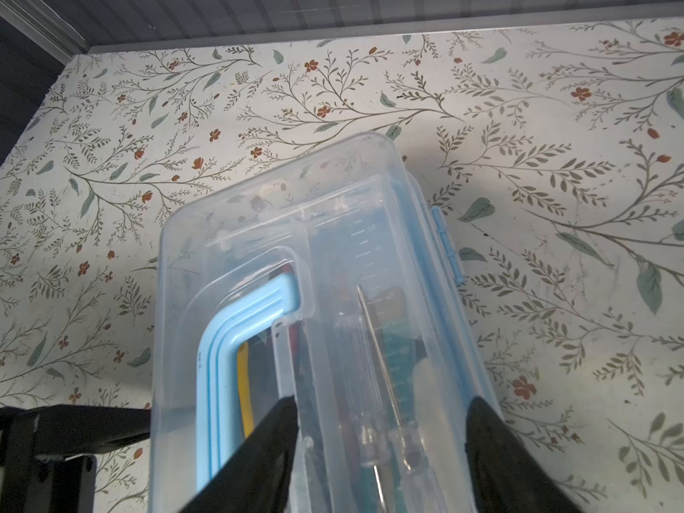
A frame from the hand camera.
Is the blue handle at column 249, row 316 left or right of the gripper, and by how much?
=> Left 0.058 metres.
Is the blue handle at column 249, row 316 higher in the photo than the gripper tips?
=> Yes.
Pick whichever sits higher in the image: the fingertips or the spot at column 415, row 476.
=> The fingertips.
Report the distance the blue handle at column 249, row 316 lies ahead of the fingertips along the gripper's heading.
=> 0.043 metres.
